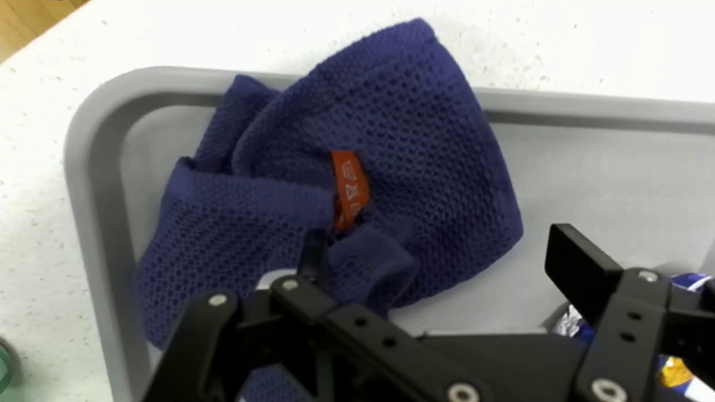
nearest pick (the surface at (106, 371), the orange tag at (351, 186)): The orange tag at (351, 186).
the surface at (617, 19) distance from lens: 22 cm.
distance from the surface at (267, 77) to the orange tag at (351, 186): 7 cm.
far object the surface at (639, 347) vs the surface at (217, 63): The surface at (217, 63).
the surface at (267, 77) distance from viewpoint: 20 cm.
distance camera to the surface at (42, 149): 22 cm.
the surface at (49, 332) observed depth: 26 cm.
